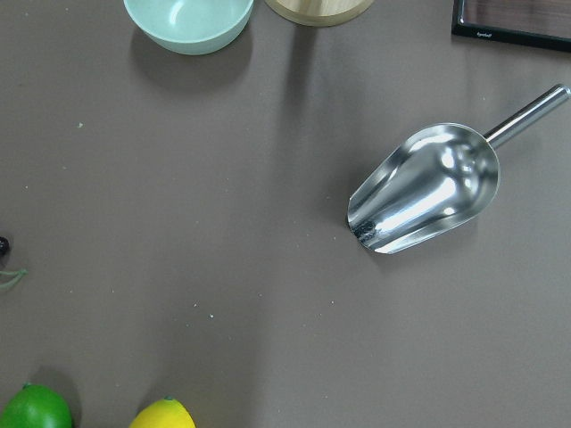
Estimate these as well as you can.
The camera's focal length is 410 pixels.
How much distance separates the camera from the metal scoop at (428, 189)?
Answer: 40.1 cm
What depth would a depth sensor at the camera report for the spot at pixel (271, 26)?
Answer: 46.5 cm
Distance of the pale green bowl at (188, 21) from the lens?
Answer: 46.3 cm
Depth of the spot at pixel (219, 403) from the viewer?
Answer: 38.5 cm
